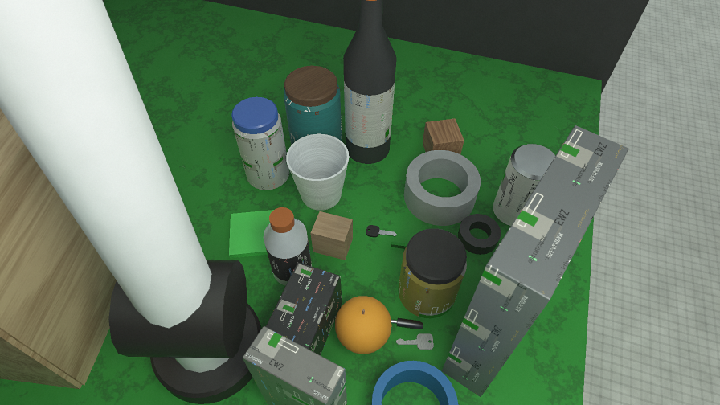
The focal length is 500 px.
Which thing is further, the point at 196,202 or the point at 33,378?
the point at 196,202

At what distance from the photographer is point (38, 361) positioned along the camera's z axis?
539 millimetres

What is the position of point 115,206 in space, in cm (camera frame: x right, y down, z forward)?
(-17.6, 0.3, 36.0)

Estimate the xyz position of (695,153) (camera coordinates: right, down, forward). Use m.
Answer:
(1.150, -0.169, 1.714)

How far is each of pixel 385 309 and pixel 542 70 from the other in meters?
0.626

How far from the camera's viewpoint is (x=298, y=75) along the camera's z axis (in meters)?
0.755

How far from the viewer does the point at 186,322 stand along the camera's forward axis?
493 millimetres

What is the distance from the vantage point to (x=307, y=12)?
1062 mm

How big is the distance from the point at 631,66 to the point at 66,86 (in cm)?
216.2

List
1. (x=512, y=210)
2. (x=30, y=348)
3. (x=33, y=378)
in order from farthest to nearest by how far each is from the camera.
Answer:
(x=512, y=210) > (x=33, y=378) > (x=30, y=348)

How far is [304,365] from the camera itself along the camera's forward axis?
465mm

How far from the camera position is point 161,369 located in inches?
23.60

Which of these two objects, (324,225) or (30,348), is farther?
(324,225)

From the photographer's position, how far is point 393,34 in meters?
1.038

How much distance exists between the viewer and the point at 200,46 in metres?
1.026

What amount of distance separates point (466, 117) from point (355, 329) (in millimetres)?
475

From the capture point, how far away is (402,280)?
64.7cm

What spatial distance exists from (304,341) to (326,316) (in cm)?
4.9

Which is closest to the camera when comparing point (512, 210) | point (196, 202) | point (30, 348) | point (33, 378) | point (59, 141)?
point (59, 141)

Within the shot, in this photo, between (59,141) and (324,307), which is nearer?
(59,141)

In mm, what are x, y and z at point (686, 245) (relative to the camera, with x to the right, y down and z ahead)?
(975, 128, 1493)

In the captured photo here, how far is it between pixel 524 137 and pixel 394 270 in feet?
1.172

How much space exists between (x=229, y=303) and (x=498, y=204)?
430 mm
